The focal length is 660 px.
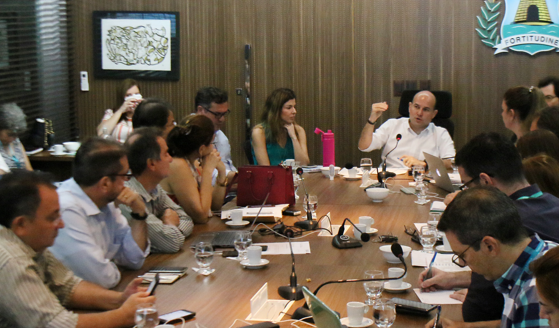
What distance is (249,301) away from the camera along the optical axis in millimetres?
2435

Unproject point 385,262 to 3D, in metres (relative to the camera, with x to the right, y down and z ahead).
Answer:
(0.47, 0.43, 2.89)

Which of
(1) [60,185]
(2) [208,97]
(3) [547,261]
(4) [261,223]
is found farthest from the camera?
(2) [208,97]

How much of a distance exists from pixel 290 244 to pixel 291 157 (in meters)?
2.81

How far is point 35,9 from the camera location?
6552 mm

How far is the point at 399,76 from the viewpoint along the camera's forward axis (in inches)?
255

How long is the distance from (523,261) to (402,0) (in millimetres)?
4784

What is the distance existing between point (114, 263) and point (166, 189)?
94 centimetres

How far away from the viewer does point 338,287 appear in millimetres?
2569

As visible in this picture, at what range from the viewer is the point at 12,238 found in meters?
2.17

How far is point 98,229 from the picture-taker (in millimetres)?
2767

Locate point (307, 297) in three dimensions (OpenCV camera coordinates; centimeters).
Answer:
(9, 40, 200)

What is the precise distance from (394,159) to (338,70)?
4.26 feet

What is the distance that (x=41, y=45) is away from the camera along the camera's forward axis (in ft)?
21.8

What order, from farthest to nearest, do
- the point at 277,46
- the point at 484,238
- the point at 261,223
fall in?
1. the point at 277,46
2. the point at 261,223
3. the point at 484,238

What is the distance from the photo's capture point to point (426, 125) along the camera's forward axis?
5.65m

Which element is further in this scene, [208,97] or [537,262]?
[208,97]

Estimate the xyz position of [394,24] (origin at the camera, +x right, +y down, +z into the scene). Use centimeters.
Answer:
(113, -138, 643)

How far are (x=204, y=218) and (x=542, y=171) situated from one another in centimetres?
182

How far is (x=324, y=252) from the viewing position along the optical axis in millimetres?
3078

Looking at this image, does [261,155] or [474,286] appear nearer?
[474,286]

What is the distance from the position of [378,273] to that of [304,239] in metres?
0.85

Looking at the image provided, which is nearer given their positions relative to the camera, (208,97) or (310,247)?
(310,247)
